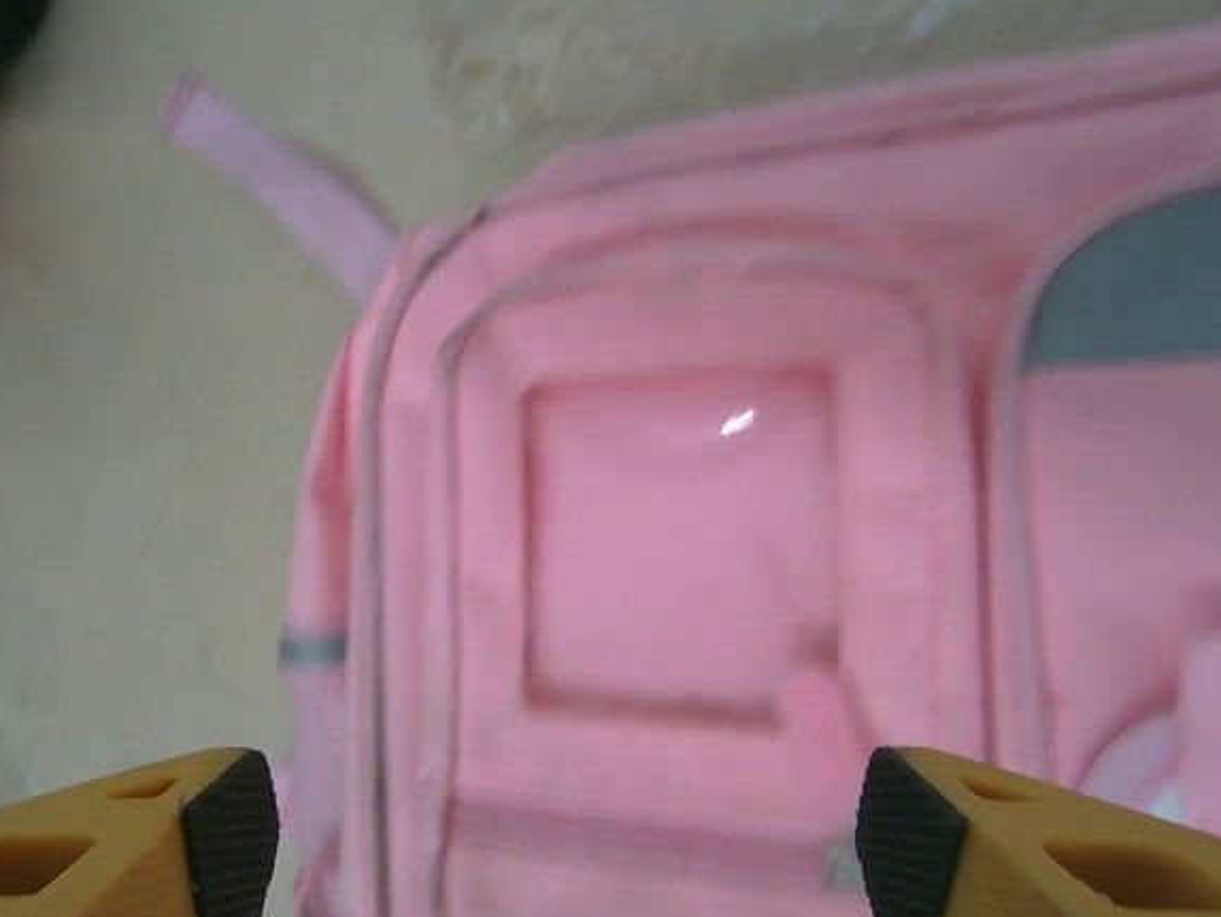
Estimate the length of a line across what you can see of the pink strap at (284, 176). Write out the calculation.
Actual size ≈ 2.6 cm
Edge pixels: (262, 203), (304, 153)
Apparent size = √((304 − 262)² + (203 − 153)²) = 65 px
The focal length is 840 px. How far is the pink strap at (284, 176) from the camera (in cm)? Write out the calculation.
Depth = focal length × actual size ÷ apparent size = 840 × 2.6 ÷ 65 = 33.6 cm
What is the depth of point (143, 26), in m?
0.369
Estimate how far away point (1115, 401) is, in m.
0.149
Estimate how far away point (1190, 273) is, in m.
0.144
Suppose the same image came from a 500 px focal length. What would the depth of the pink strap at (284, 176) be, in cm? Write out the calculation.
Depth = focal length × actual size ÷ apparent size = 500 × 2.6 ÷ 65 = 20.0 cm
